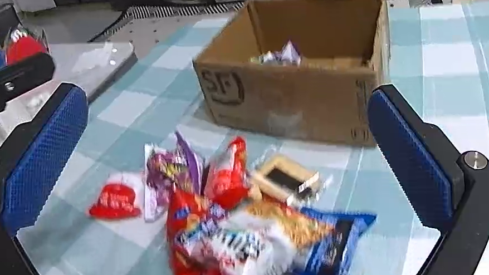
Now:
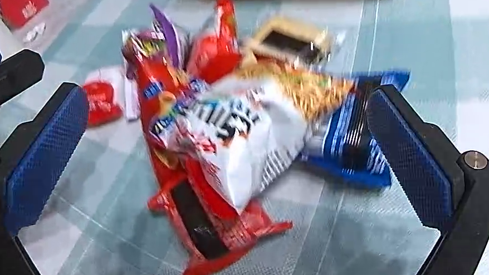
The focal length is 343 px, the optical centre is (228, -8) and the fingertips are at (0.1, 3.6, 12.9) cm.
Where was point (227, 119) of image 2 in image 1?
[243, 246]
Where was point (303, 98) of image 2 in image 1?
[297, 235]
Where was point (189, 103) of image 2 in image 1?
[213, 228]
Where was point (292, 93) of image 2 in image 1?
[290, 232]
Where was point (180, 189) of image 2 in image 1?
out of view
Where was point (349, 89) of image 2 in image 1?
[329, 230]
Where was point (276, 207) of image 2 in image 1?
out of view
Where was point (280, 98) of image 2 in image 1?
[281, 235]
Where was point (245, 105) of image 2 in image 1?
[257, 238]
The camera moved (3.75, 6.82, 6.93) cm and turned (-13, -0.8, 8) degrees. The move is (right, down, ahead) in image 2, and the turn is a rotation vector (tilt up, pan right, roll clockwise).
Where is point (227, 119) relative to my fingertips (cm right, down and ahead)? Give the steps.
In image 1: (243, 246)
Lens distortion: too large to triangulate
Depth by eye ≈ 16.5 cm
Right of the camera ≈ 0.0 cm
Down from the camera ≈ 6.5 cm
Offset = (right, down, depth) − fingertips = (0.0, 6.5, 16.5) − (0.1, 3.6, 12.9) = (-0.1, 2.9, 3.6) cm
Between the fingers? no
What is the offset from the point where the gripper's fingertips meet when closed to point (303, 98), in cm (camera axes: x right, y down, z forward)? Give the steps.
In image 1: (297, 235)
Lens distortion: too large to triangulate
Depth by eye ≈ 17.6 cm
Right of the camera ≈ 4.1 cm
Down from the camera ≈ 5.8 cm
Offset = (right, down, depth) − fingertips = (4.1, 5.8, 17.6) − (0.1, 3.6, 12.9) = (4.0, 2.2, 4.7) cm
Between the fingers? no
